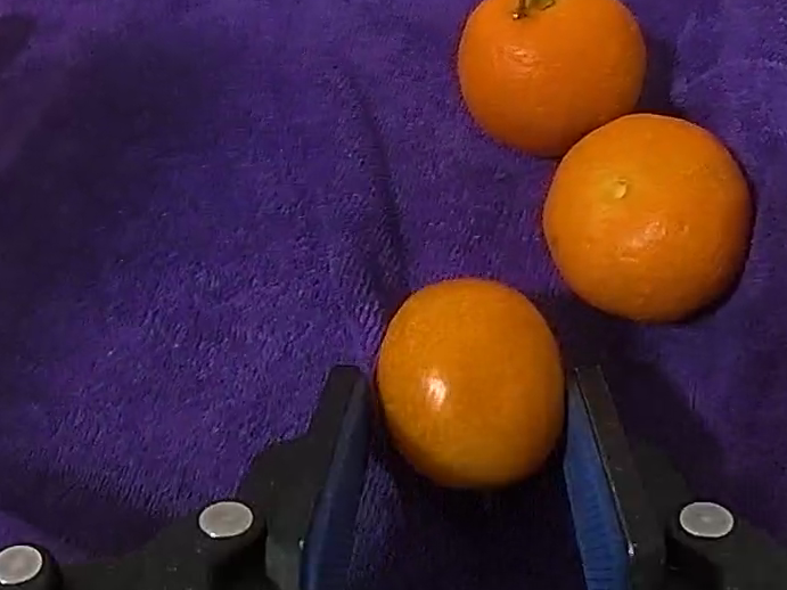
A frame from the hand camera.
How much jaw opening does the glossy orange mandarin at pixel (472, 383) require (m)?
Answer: 0.029 m.
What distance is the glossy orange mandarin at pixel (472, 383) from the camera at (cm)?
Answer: 9.7 cm.
